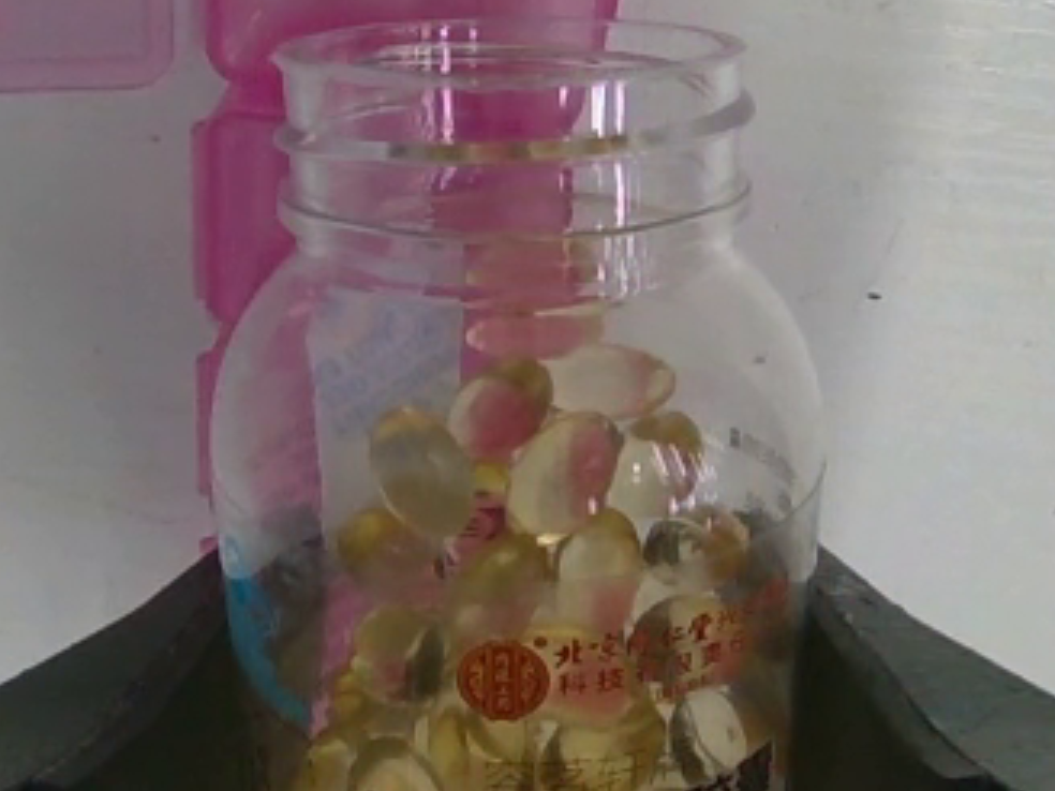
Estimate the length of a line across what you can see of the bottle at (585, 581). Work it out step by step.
True size ≈ 4.7 cm
Opposite edges: (229, 581), (805, 581)
Apparent size = 805 - 229 = 576 px
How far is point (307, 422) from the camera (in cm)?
9.4
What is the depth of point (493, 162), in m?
0.086
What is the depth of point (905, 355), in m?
0.168
